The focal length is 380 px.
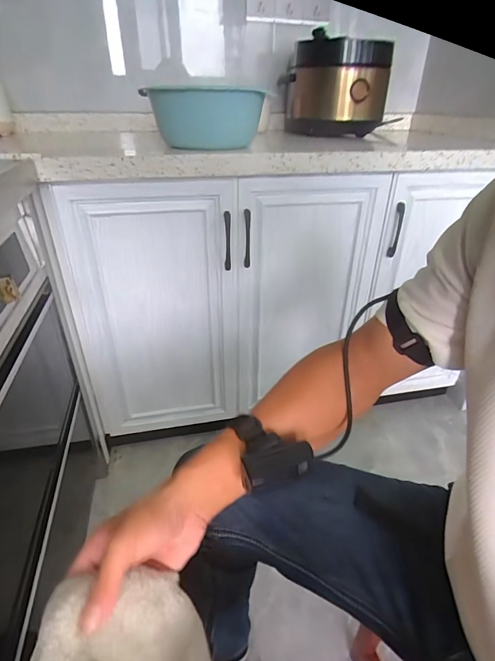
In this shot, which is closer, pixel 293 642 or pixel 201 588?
pixel 201 588

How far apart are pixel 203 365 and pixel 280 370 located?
0.745 ft

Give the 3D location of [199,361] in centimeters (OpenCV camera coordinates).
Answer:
(-13.1, 8.4, 103.0)

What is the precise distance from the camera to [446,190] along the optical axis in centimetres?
89.1

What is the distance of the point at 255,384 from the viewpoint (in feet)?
3.640

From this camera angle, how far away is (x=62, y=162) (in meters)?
0.663

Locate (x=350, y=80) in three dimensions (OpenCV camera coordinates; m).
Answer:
(0.271, -0.655, 0.999)

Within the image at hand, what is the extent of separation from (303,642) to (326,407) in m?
0.621

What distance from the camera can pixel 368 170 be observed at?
0.813 metres

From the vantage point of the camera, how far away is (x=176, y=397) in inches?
41.76

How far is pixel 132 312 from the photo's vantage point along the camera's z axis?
891mm

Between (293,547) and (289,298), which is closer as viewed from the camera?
(293,547)

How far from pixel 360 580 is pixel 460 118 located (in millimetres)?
1323

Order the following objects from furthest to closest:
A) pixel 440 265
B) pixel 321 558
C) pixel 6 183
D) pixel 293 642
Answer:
pixel 293 642
pixel 6 183
pixel 321 558
pixel 440 265

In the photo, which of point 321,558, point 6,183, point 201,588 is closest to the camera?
point 321,558

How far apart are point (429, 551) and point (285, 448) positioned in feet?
0.757

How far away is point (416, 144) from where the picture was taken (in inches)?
54.72

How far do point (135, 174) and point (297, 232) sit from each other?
1.240ft

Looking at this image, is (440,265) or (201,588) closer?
(440,265)

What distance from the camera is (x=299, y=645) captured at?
29.09 inches

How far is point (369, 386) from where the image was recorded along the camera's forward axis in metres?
0.414

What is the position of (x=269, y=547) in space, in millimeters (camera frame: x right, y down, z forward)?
(26, 257, 452)

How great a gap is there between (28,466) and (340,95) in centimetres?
132.2
